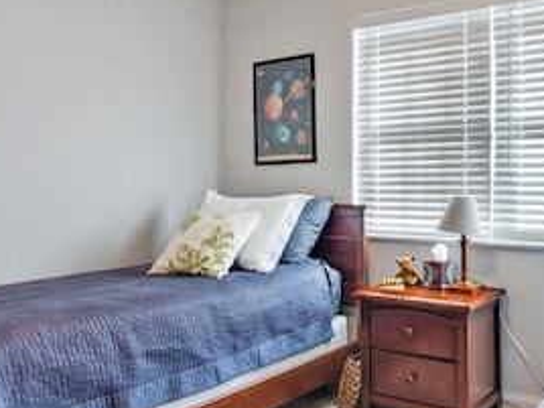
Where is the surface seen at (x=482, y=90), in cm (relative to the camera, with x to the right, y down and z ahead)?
(103, -56, 281)

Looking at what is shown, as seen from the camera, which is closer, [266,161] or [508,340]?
[508,340]

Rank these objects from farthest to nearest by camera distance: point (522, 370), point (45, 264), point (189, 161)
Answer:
point (189, 161), point (45, 264), point (522, 370)

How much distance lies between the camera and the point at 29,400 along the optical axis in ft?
6.50

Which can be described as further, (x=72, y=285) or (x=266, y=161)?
(x=266, y=161)

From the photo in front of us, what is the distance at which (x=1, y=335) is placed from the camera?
2.03m

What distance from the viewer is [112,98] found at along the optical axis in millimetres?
3487

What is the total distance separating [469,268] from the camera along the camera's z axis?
2848mm

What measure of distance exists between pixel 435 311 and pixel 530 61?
1.23 metres

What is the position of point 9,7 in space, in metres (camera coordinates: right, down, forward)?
(-1.18, -0.92, 3.10)

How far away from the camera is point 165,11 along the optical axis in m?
3.71

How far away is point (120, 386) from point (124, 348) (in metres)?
0.12

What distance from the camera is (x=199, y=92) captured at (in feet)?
12.8

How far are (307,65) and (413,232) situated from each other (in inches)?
45.8

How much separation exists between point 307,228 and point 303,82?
2.94 ft

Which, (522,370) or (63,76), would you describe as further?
(63,76)

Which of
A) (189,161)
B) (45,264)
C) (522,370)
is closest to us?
(522,370)

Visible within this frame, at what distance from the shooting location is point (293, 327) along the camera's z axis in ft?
9.25

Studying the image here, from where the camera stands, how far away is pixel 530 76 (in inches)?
103

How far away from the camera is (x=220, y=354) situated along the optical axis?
2510 millimetres

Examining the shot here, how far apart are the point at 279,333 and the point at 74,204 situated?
1320 millimetres

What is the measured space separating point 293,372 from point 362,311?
41cm

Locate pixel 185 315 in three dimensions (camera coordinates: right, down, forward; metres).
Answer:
(-0.30, 0.42, 2.43)
